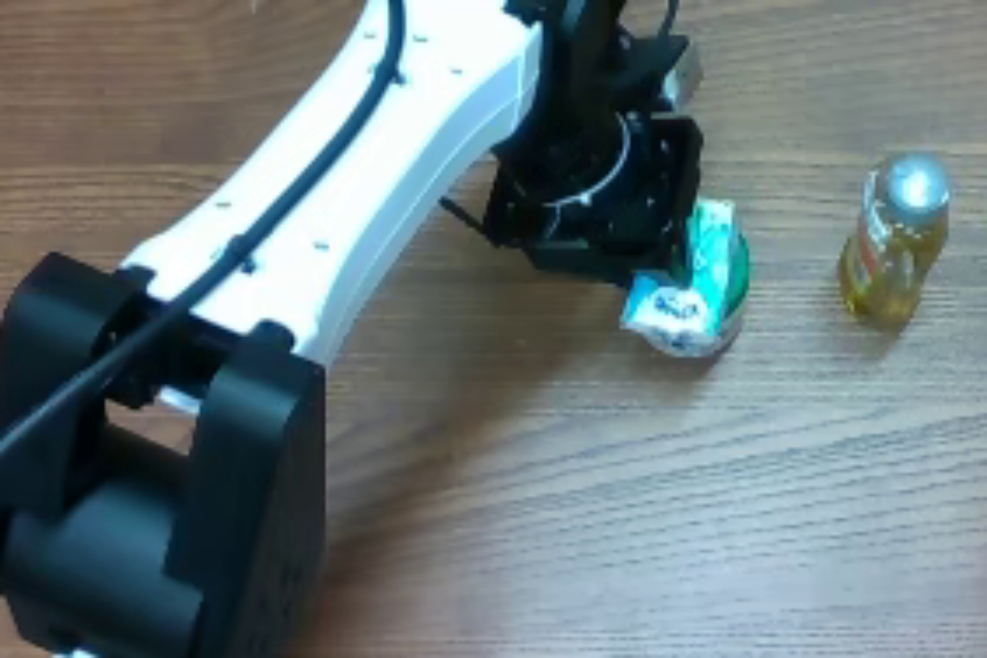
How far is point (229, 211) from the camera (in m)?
0.495
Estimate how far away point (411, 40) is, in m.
0.558
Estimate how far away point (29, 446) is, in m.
0.468
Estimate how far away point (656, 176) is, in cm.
74.3
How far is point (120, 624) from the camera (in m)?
0.480
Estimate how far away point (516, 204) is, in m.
0.765
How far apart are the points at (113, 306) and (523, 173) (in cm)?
27.4
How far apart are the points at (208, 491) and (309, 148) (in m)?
0.117
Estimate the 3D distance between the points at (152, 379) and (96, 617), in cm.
7.3
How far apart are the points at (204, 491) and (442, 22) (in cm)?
19.0
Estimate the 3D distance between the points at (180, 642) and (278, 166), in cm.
14.8
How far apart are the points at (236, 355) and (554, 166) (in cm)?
26.6
